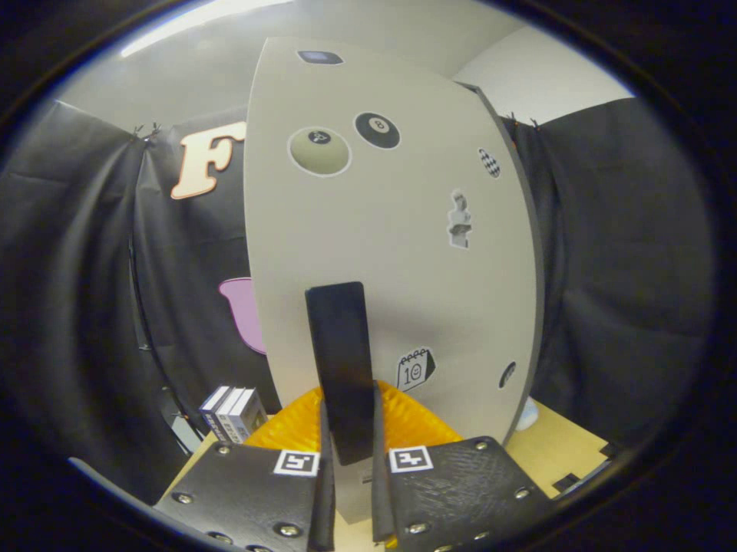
### What distance is pixel (169, 299) from the camera at in centimeters? Answer in a sentence.
It's roughly 64.8 centimetres from the lens.

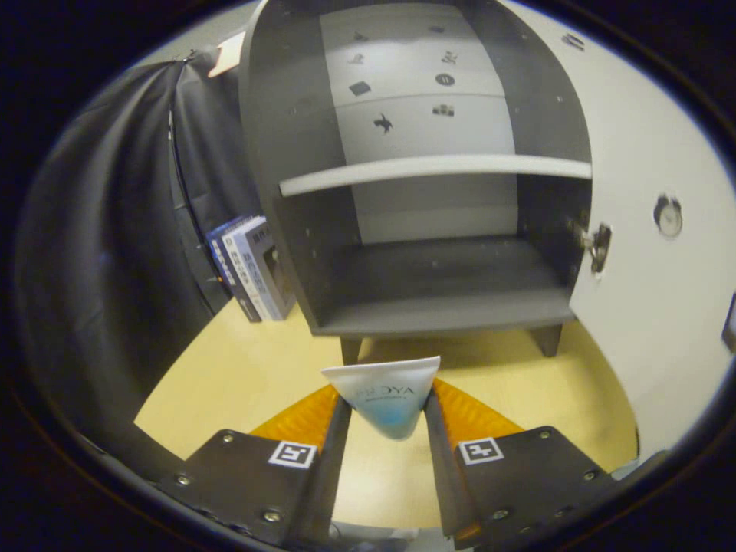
### What distance is the single light shelf at (428, 170) from the camera at in centimeters? Answer in a sentence.
It's roughly 21.0 centimetres from the lens.

